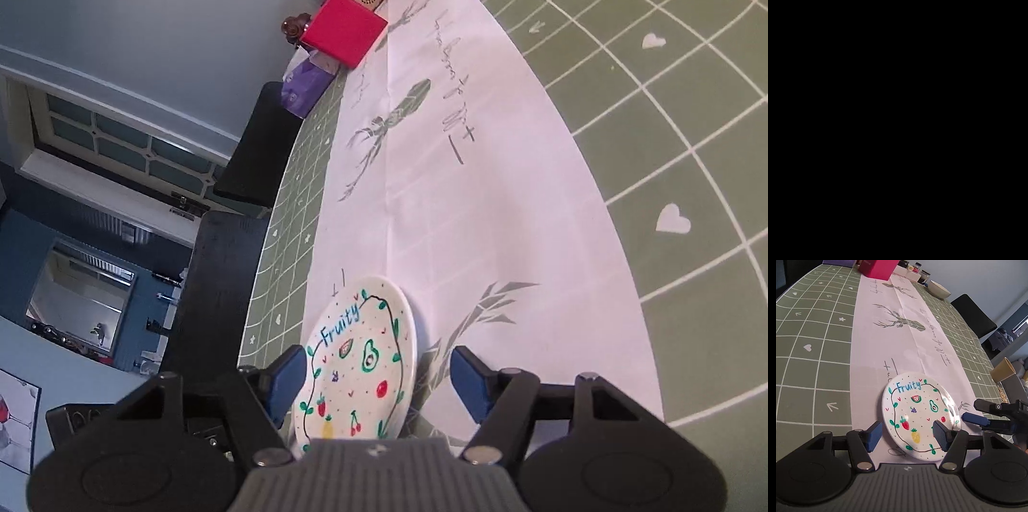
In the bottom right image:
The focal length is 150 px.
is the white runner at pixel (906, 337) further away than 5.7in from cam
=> yep
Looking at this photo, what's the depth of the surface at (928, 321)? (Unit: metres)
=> 0.441m
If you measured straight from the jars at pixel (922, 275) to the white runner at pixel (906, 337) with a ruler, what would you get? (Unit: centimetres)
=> 76.2cm
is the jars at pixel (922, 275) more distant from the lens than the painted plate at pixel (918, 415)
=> yep
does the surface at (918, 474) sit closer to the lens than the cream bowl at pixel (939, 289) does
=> yep
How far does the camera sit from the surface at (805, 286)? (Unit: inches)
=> 10.3in
